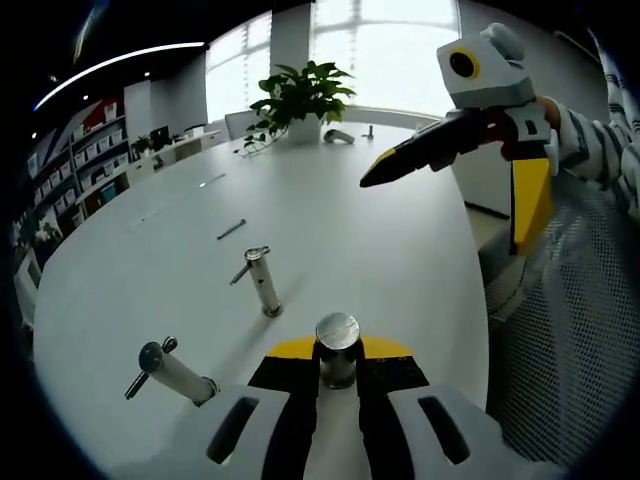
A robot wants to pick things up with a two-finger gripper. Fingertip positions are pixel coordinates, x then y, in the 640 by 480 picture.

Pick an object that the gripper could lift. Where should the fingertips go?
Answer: [[246, 277], [279, 296]]

